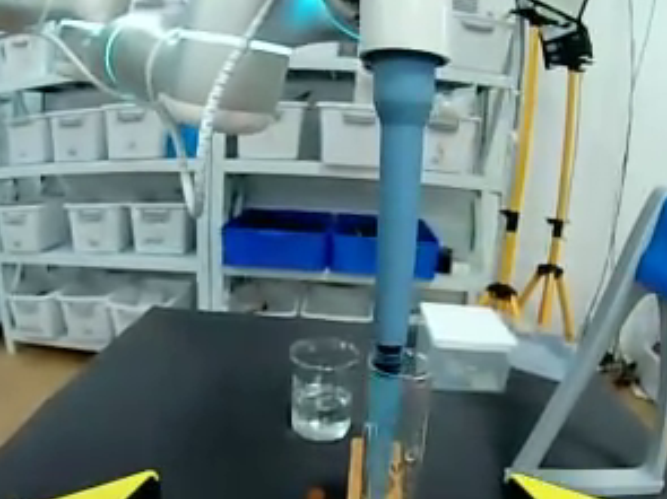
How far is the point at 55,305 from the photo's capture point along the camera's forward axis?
1967 mm

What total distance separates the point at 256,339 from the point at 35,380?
1.79m

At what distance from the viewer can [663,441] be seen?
324 millimetres

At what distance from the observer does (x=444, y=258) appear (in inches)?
77.48

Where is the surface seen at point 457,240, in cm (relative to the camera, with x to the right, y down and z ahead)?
(62.8, -5.5, 236.8)

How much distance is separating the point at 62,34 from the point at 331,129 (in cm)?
123.8

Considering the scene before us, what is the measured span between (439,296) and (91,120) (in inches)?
71.29

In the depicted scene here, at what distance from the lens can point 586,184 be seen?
2.27 metres

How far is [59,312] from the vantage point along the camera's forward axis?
199.5cm

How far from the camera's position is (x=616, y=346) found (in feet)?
7.88

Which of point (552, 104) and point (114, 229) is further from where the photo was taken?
point (552, 104)

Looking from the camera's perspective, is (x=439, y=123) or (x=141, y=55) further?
(x=439, y=123)

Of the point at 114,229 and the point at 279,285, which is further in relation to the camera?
the point at 279,285

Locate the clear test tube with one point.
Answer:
(396,443)

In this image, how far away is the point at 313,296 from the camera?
215.8 centimetres

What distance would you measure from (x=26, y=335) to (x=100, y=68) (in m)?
2.07

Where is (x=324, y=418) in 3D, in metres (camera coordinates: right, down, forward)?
(-0.009, 0.157, 0.425)

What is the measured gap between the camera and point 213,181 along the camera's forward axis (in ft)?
6.09
